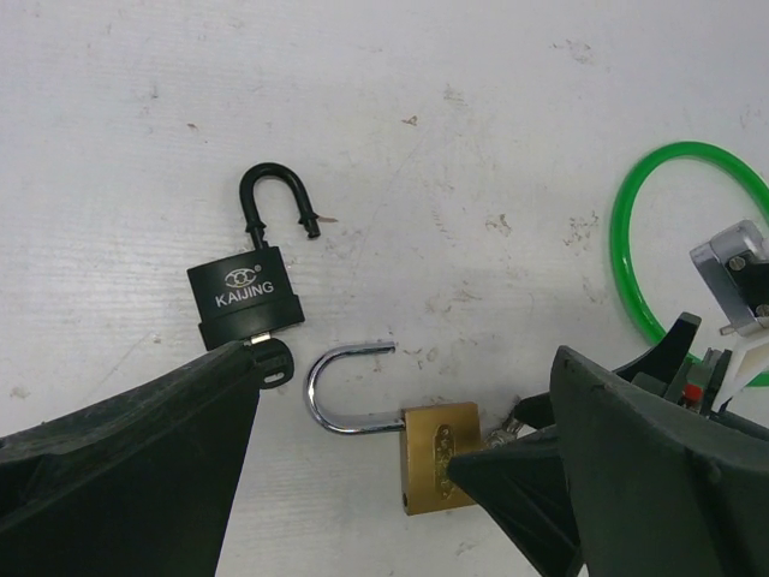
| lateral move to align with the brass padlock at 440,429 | right 1.9 centimeters |
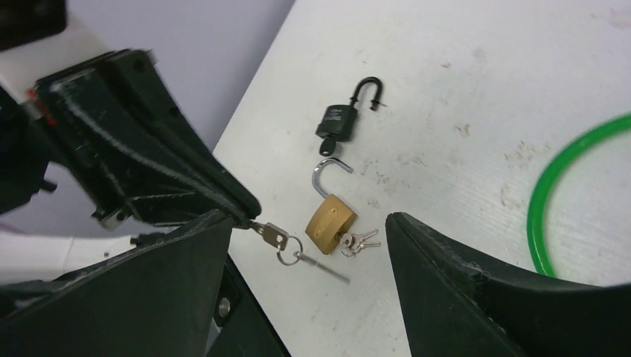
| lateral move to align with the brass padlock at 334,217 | right 3.1 centimeters |
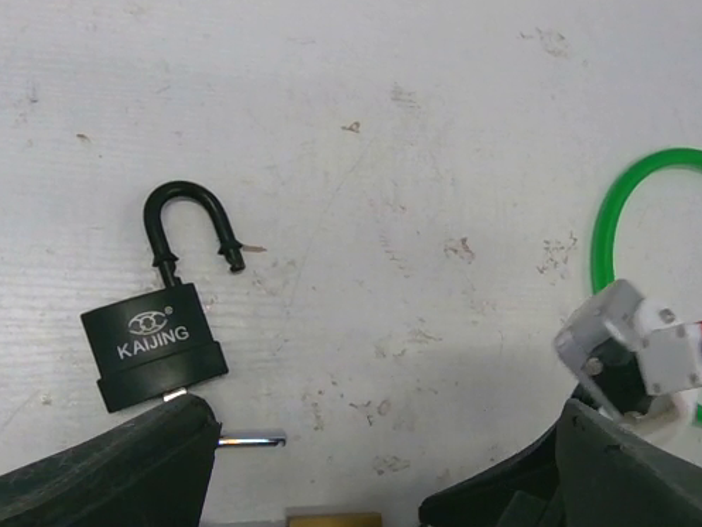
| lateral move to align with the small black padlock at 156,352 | left 10.9 centimeters |
